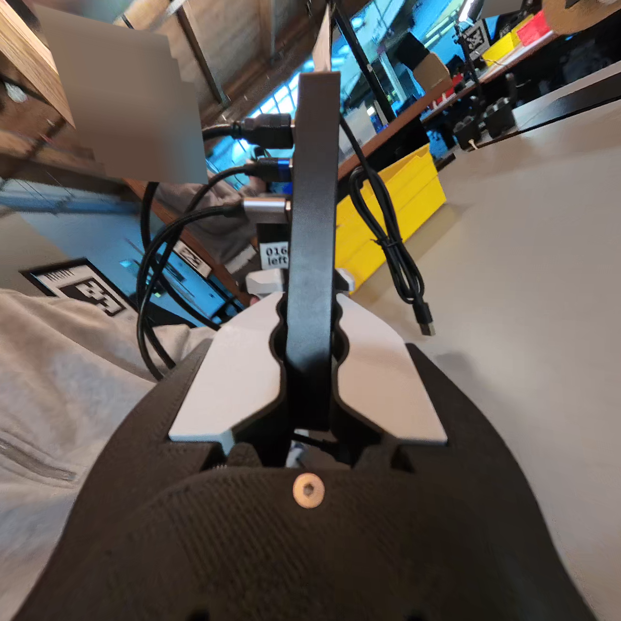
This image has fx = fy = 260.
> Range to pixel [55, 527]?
It's about 0.190 m away.
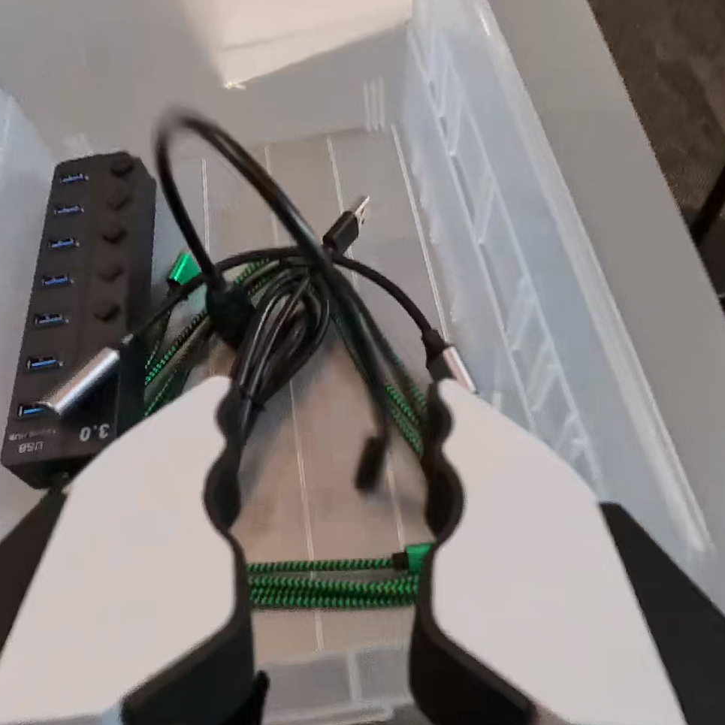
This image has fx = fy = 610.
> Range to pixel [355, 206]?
It's about 0.276 m away.
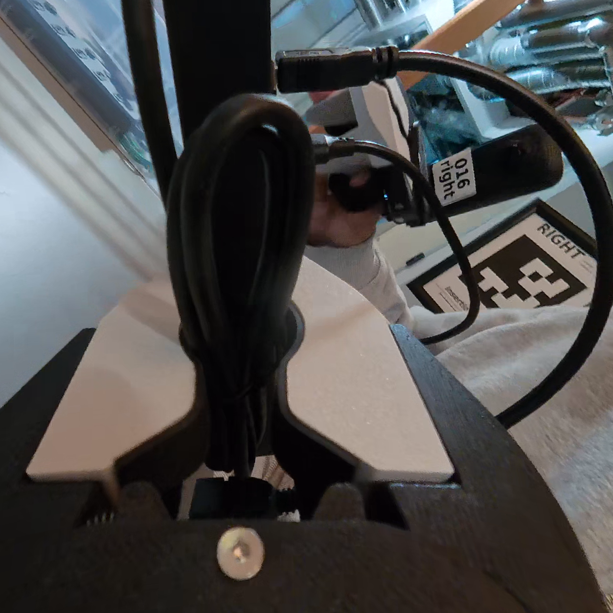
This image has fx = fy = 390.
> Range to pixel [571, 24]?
It's about 2.485 m away.
